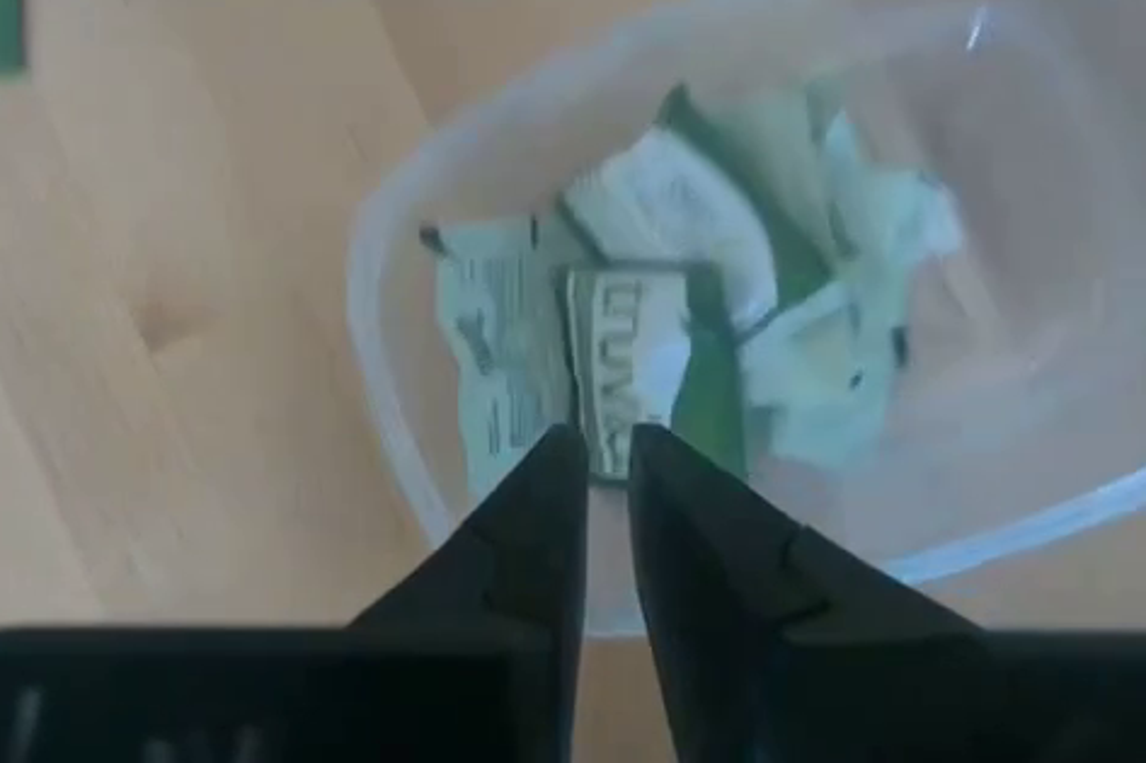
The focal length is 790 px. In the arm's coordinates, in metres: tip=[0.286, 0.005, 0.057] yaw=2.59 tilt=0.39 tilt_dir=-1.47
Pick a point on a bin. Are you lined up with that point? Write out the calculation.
Bin: at (1118, 207)
Where the gripper would land: (659, 395)
Offset right in the picture ≈ 0.089 m
Offset up in the picture ≈ 0.040 m
Picture right, in the arm's axes = (cos(yaw), sin(yaw)) = (cos(2.59), sin(2.59)) = (-0.852, 0.524)
Picture up, in the arm's axes = (-sin(yaw), cos(yaw)) = (-0.524, -0.852)
Move = offset right × picture right + offset up × picture up = 0.089 × (-0.852, 0.524) + 0.040 × (-0.524, -0.852) = (-0.097, 0.013) m
Goal = tip + move = (0.286, 0.005) + (-0.097, 0.013) = (0.189, 0.018) m
Length of the move = √((-0.097)² + 0.013²) = 0.098 m
Lined up (within 0.02 m)? 0.098 ≥ 0.02, so no
